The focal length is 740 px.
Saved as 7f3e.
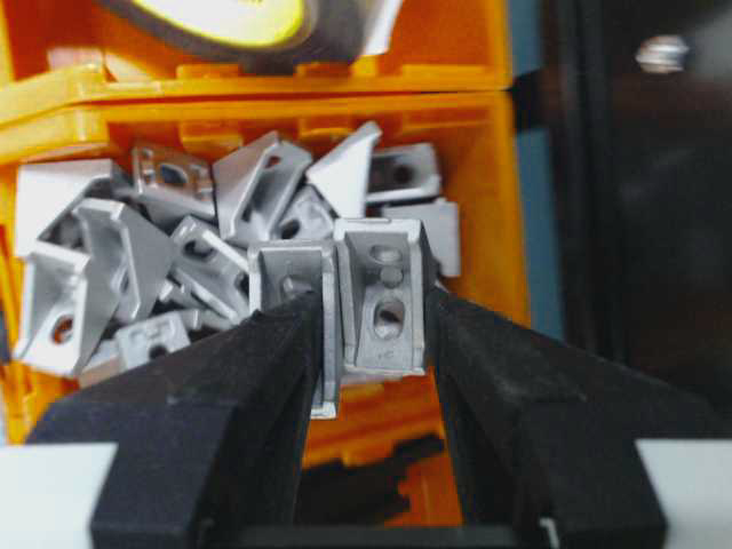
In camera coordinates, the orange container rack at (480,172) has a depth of 10.2 inches.
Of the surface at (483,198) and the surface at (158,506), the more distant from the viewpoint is the surface at (483,198).
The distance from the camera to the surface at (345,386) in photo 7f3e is 9.7 inches.
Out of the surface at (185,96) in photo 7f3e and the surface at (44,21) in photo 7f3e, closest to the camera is the surface at (185,96) in photo 7f3e.
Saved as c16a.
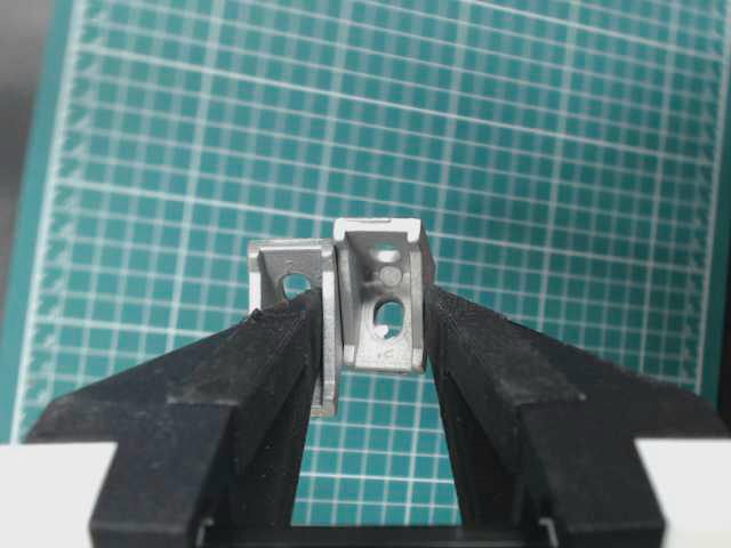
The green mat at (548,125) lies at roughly 12.0 inches from the camera.
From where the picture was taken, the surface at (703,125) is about 12.8 inches away.
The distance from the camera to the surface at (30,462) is 3.2 inches.
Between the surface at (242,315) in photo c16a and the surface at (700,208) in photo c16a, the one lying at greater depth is the surface at (700,208) in photo c16a.
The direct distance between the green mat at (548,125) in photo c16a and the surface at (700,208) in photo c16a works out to 3.1 inches.
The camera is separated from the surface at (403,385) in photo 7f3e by 9.9 inches.
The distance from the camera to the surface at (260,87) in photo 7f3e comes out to 8.2 inches.
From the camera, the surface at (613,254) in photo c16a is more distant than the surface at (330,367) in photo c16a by 6.4 inches.
